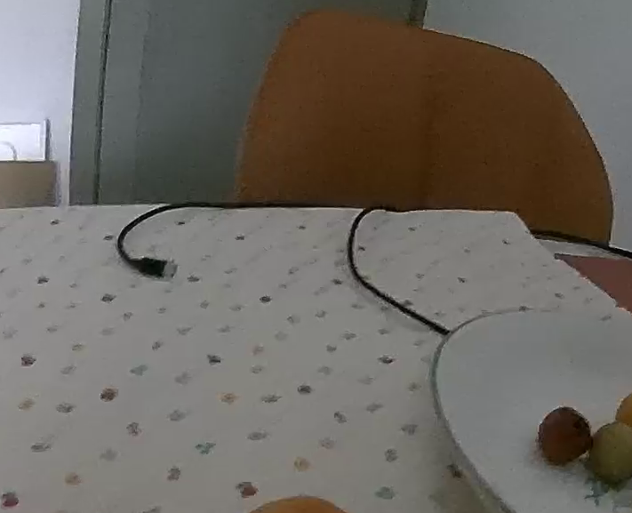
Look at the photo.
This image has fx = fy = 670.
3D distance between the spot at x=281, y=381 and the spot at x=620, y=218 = 38 inches.
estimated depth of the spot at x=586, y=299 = 18 inches.
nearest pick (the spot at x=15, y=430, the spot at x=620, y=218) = The spot at x=15, y=430.
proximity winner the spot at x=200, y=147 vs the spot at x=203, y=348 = The spot at x=203, y=348.
